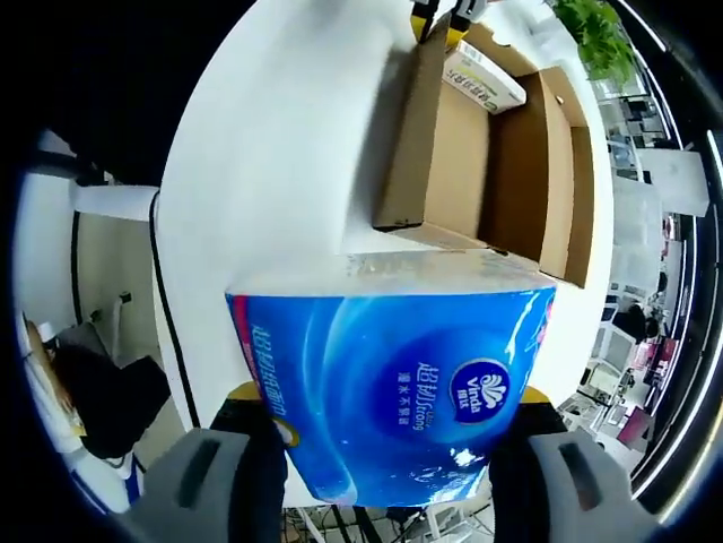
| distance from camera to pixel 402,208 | 0.176 metres. |
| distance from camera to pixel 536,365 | 0.414 metres. |
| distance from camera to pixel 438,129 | 0.234 metres. |
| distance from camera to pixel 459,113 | 0.241 metres. |
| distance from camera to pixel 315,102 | 0.183 metres. |
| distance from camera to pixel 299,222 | 0.203 metres. |
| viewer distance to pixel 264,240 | 0.194 metres. |
